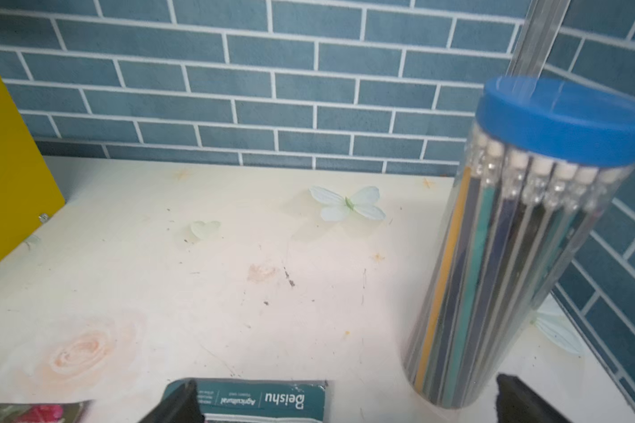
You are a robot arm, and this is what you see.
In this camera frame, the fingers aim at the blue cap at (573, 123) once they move up.
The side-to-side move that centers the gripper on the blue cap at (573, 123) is 83 millimeters right.
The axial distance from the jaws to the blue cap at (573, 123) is 50 millimeters.
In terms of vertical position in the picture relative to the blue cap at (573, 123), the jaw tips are further down.
